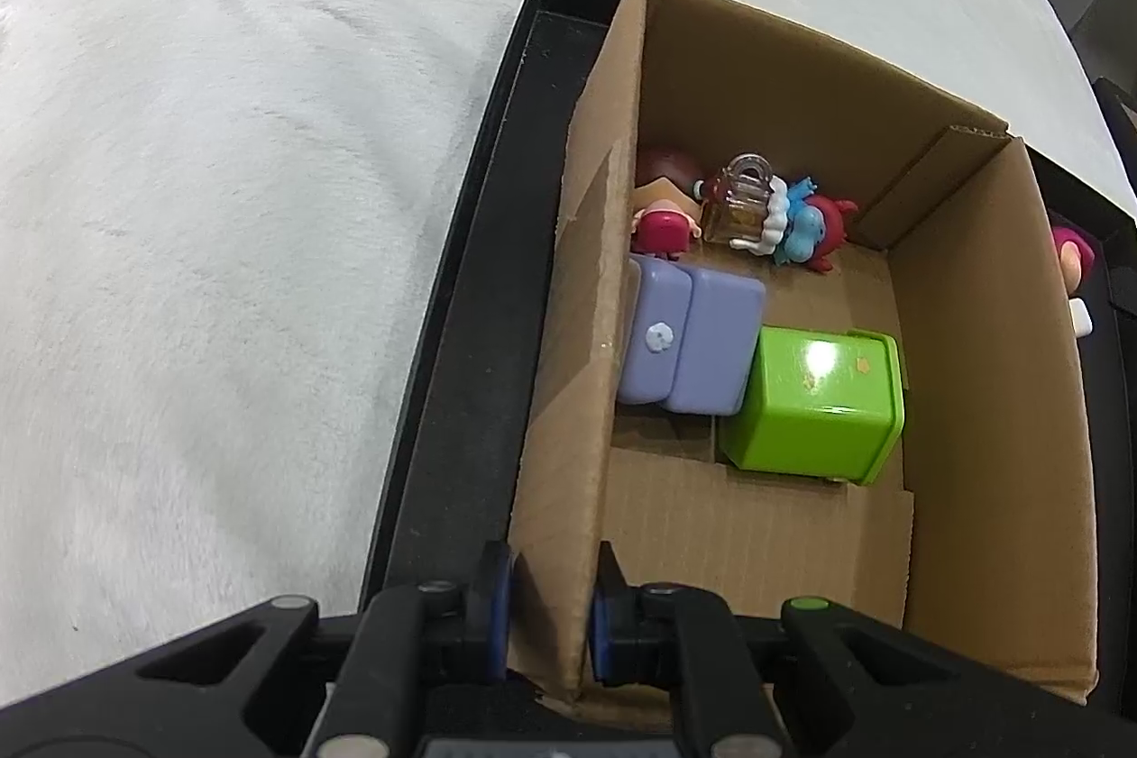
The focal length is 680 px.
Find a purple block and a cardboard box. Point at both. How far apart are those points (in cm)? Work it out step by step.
Purple block: pixel (725, 310), depth ≈ 17.4 cm
Cardboard box: pixel (970, 542), depth ≈ 17.4 cm
Gap across the image ≈ 10.6 cm
Depth gap = 17.4 − 17.4 = 0.0 cm
Total distance = √(gap across the image² + depth gap²) = √(10.6² + 0.0²) = 10.6 cm
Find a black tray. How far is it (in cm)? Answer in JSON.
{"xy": [469, 391], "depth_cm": 20.3}
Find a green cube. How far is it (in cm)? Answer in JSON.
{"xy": [820, 411], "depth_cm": 17.5}
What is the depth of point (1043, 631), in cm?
13.3
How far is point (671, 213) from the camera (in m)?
0.20
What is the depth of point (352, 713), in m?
0.07
